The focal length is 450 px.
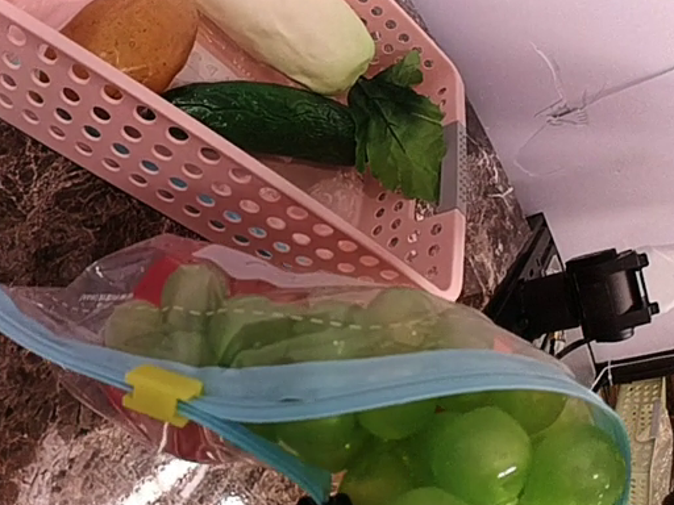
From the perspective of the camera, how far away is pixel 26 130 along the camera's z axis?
17.0 cm

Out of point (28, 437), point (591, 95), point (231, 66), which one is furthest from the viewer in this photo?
point (591, 95)

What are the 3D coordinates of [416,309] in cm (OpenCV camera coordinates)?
(1.7, 1.2, 9.6)

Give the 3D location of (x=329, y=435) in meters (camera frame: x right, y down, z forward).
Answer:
(-0.001, 0.035, 0.082)

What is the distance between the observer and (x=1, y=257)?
0.158 metres

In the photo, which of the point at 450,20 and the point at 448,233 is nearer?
the point at 448,233

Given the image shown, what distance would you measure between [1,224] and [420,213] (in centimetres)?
23.4

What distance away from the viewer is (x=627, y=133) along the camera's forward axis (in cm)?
51.9

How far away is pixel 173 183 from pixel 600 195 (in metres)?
0.603

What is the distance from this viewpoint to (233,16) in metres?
0.230

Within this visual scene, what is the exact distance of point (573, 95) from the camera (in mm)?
539

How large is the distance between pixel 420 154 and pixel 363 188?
0.183 feet

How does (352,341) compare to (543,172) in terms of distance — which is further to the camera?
(543,172)

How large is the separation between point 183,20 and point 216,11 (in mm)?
54

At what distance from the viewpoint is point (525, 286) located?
1.512 feet

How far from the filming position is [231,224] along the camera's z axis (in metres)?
0.209

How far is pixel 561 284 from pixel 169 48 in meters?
0.412

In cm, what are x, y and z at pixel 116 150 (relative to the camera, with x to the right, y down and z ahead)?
(-9.3, -4.4, 17.4)

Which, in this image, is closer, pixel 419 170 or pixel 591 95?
pixel 419 170

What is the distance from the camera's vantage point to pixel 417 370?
3.05 inches

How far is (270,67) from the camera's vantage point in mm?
268

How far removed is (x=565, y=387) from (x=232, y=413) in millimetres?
61

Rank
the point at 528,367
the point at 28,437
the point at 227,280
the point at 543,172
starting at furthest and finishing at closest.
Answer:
the point at 543,172 > the point at 28,437 > the point at 227,280 > the point at 528,367
